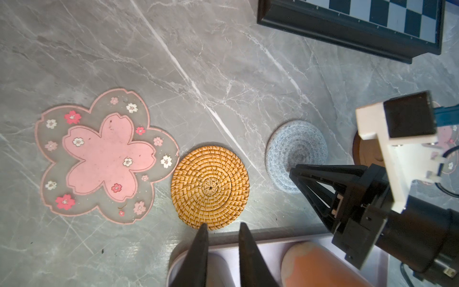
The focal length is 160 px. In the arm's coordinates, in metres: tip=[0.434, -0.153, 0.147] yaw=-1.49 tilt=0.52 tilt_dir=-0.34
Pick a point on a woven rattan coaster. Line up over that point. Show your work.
Woven rattan coaster: at (209, 188)
Going straight down, the gripper lands at: (200, 181)
Gap right in the picture ≈ 0.012 m
Gap up in the picture ≈ -0.010 m
Picture right, in the arm's axes = (cos(yaw), sin(yaw)) = (cos(-1.49), sin(-1.49)) = (0.081, -0.997)
Picture up, in the arm's axes = (-sin(yaw), cos(yaw)) = (0.997, 0.081)
Move = gap right × picture right + gap up × picture up = 0.012 × (0.081, -0.997) + (-0.010) × (0.997, 0.081) = (-0.009, -0.013) m
New position = tip + move = (0.434, -0.153) + (-0.009, -0.013) = (0.425, -0.166) m
Length of the move = √((-0.009)² + (-0.013)²) = 0.016 m
Lined up before the move (within 0.02 m)? 0.016 < 0.02, so yes
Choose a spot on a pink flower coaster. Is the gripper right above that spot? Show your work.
Pink flower coaster: at (102, 150)
Going straight down, the gripper lands at: (200, 181)
Gap right in the picture ≈ -0.116 m
Gap up in the picture ≈ 0.041 m
Picture right, in the arm's axes = (cos(yaw), sin(yaw)) = (cos(-1.49), sin(-1.49)) = (0.081, -0.997)
Picture up, in the arm's axes = (-sin(yaw), cos(yaw)) = (0.997, 0.081)
Move = gap right × picture right + gap up × picture up = -0.116 × (0.081, -0.997) + 0.041 × (0.997, 0.081) = (0.031, 0.119) m
New position = tip + move = (0.434, -0.153) + (0.031, 0.119) = (0.465, -0.034) m
Length of the move = √(0.031² + 0.119²) = 0.123 m
Lined up (within 0.02 m)? 0.123 ≥ 0.02, so no
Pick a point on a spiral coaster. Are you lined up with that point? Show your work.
Spiral coaster: at (297, 145)
Going straight down, the gripper lands at: (200, 181)
Gap right in the picture ≈ 0.148 m
Gap up in the picture ≈ 0.045 m
Picture right, in the arm's axes = (cos(yaw), sin(yaw)) = (cos(-1.49), sin(-1.49)) = (0.081, -0.997)
Picture up, in the arm's axes = (-sin(yaw), cos(yaw)) = (0.997, 0.081)
Move = gap right × picture right + gap up × picture up = 0.148 × (0.081, -0.997) + 0.045 × (0.997, 0.081) = (0.057, -0.144) m
New position = tip + move = (0.434, -0.153) + (0.057, -0.144) = (0.491, -0.297) m
Length of the move = √(0.057² + (-0.144)²) = 0.155 m
Lined up (within 0.02 m)? 0.155 ≥ 0.02, so no
